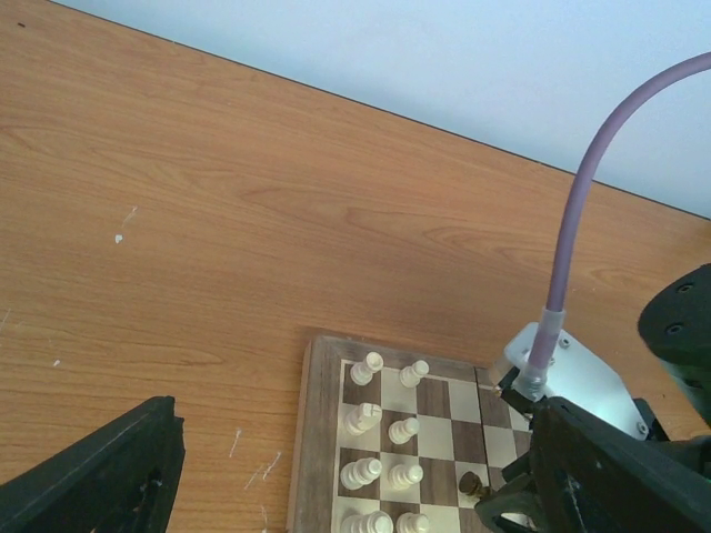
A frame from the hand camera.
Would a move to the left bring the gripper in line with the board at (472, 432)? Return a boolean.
false

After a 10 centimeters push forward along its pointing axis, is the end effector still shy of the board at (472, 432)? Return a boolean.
true

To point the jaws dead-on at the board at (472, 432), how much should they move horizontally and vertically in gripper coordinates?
right: 9.1 centimeters / down: 18.7 centimeters

